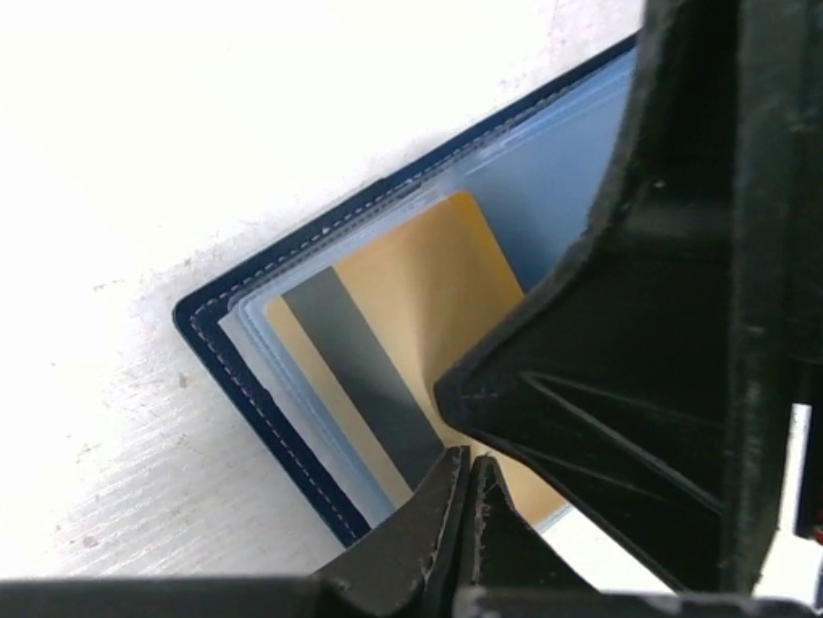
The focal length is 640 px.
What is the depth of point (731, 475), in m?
0.082
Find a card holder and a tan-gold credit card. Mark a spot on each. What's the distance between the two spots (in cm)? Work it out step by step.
Card holder: pixel (530, 165), depth ≈ 15.8 cm
Tan-gold credit card: pixel (375, 326), depth ≈ 14.3 cm
Difference across the image ≈ 5.5 cm
Depth difference = 15.8 - 14.3 = 1.5 cm
Distance = √(difference across the image² + depth difference²) = √(5.5² + 1.5²) = 5.7 cm
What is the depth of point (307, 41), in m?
0.140
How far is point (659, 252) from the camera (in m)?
0.078
